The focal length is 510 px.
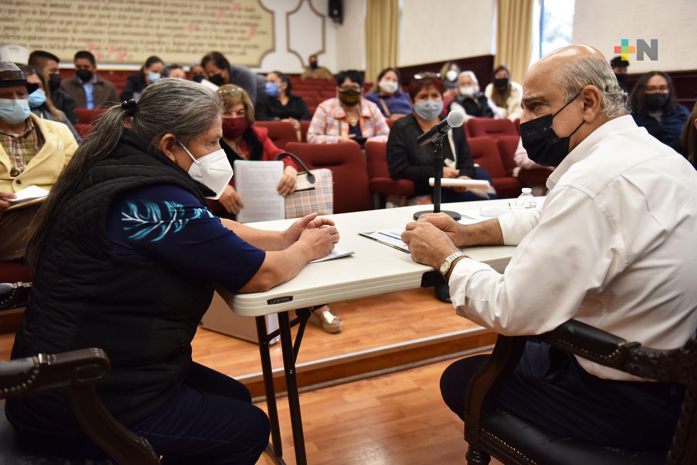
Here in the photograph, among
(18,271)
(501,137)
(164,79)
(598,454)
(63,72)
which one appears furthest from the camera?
(63,72)

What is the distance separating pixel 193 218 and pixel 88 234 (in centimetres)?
20

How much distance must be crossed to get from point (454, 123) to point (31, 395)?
129 cm

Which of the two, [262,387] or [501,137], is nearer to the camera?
[262,387]

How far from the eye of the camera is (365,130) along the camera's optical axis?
4281 mm

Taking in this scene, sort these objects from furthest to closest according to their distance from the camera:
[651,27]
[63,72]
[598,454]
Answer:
[63,72] > [651,27] > [598,454]

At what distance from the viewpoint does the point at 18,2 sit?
33.3 feet

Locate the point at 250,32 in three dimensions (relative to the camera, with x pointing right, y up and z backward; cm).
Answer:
(-235, 481, -1230)

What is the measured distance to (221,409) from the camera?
1143 millimetres

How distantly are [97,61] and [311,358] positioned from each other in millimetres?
10965

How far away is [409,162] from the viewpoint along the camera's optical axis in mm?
3262

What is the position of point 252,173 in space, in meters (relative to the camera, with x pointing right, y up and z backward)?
(-0.47, 0.29, -2.51)

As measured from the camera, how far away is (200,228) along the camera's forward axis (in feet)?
3.40

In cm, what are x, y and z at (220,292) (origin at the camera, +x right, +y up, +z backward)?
(-29, -14, -118)

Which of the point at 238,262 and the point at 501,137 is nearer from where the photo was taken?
the point at 238,262

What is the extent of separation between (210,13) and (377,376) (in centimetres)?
1163

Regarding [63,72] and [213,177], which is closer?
[213,177]

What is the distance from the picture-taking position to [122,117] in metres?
1.13

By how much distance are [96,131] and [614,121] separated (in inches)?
45.3

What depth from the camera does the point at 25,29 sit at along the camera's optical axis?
10359 mm

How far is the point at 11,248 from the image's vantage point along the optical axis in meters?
2.17

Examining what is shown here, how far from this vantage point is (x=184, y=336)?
1088 mm

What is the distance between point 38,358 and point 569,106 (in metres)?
1.19
